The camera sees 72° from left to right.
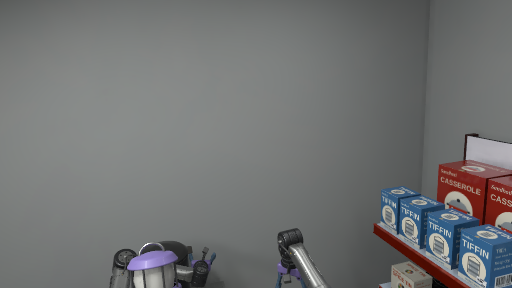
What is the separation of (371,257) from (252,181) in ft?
3.334

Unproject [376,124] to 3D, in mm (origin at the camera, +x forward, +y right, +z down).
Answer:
(2172, 746, -121)

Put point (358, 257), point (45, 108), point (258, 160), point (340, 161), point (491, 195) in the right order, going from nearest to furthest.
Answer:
point (491, 195) → point (45, 108) → point (258, 160) → point (340, 161) → point (358, 257)

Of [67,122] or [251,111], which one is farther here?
[251,111]

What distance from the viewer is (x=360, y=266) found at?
2.340 m

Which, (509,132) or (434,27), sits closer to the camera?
(509,132)

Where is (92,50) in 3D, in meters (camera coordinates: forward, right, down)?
(1.680, -0.783, -0.448)

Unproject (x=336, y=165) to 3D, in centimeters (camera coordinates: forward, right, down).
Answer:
(215.0, 49.3, 13.2)

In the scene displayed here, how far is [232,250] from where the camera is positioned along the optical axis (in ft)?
6.788

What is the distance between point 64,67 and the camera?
5.453 ft

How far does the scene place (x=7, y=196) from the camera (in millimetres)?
1698

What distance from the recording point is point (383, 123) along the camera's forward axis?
7.166ft

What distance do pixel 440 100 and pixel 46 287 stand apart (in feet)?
8.004

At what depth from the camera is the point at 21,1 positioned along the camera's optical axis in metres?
1.569

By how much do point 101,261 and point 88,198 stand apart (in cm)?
35.8

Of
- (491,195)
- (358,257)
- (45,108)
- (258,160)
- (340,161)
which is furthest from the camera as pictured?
(358,257)

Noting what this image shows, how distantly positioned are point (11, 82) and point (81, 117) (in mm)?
328

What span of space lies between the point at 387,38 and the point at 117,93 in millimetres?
1554

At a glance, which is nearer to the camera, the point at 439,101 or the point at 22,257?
the point at 22,257

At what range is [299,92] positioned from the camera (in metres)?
1.999

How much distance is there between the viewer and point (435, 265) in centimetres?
141.1

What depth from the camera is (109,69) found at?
1715 millimetres

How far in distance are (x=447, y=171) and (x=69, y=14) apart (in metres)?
1.946
